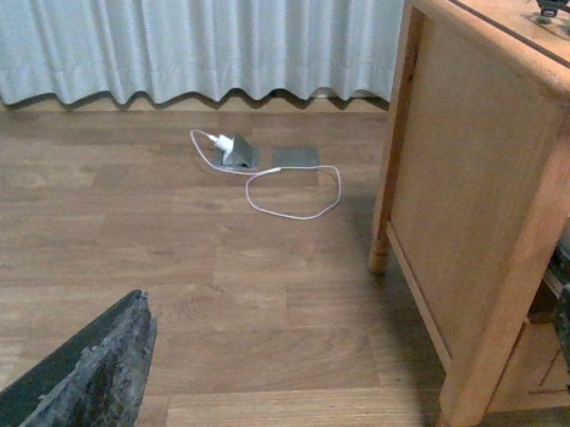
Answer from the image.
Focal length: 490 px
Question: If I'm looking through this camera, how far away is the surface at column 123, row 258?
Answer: Looks like 97.7 centimeters.

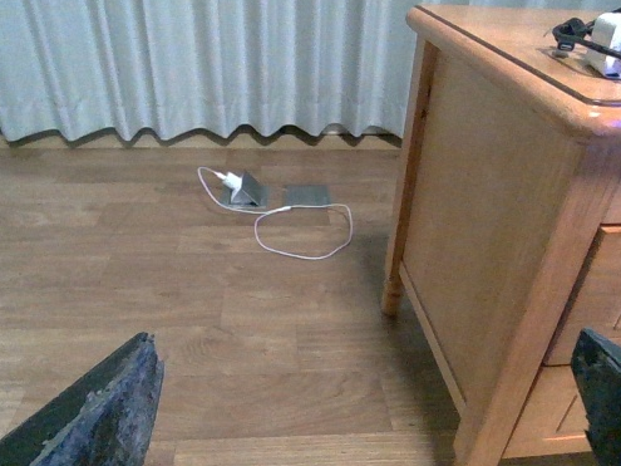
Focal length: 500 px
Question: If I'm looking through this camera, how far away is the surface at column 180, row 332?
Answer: Looks like 88.9 centimeters.

